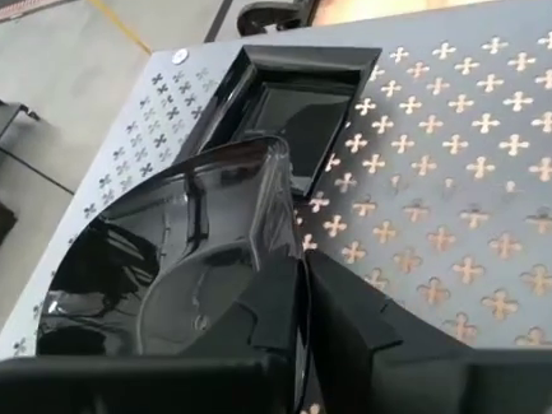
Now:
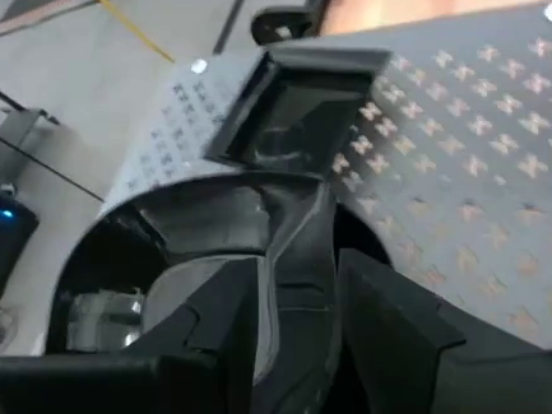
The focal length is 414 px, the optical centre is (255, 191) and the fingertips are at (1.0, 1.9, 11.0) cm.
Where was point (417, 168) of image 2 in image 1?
[416, 169]
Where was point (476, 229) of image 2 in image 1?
[483, 240]
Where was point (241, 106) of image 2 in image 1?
[221, 102]
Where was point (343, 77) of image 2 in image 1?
[328, 78]
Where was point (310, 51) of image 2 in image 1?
[293, 50]
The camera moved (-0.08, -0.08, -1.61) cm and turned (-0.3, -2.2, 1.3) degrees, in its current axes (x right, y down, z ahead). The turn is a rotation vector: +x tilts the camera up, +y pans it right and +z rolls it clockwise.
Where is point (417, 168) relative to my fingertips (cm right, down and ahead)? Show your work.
In image 1: (416, 169)
Lens distortion: small
Without the rotation = (416, 169) rotated by (0.3, 2.2, -1.3) degrees = (434, 163)
Disparity in x = 434 - 417 = 17 px
Pixels from centre = 434 - 255 = 179 px
Depth = (focal length × move right - pixels from centre × move ahead) / disparity = (414 × (-0.08) - 179 × (-1.61)) / 17 = (-33.12 - (-288.19)) / 17 = 255.07 / 17 = 15.0 cm
Right of the camera = (x - centre x) × depth / focal length = (417 - 255) × 15.0 / 414 = 5.9 cm
Down from the camera = (y - centre y) × depth / focal length = (168 - 191) × 15.0 / 414 = -0.8 cm
From the fingertips = (right, down, depth) - fingertips = (5.9, -0.8, 15.0) - (1.0, 1.9, 11.0) = (4.9, -2.7, 4.0) cm
Between the fingers? no
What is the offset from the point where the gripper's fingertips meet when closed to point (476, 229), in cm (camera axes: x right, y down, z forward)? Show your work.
In image 1: (483, 240)
Lens distortion: small
Without the rotation = (483, 240) rotated by (0.3, 2.2, -1.3) degrees = (505, 233)
Disparity in x = 505 - 476 = 29 px
Pixels from centre = 505 - 255 = 250 px
Depth = (focal length × move right - pixels from centre × move ahead) / disparity = (414 × (-0.08) - 250 × (-1.61)) / 29 = (-33.12 - (-402.5)) / 29 = 369.38 / 29 = 12.7 cm
Right of the camera = (x - centre x) × depth / focal length = (476 - 255) × 12.7 / 414 = 6.8 cm
Down from the camera = (y - centre y) × depth / focal length = (229 - 191) × 12.7 / 414 = 1.2 cm
From the fingertips = (right, down, depth) - fingertips = (6.8, 1.2, 12.7) - (1.0, 1.9, 11.0) = (5.8, -0.7, 1.7) cm
Between the fingers? no
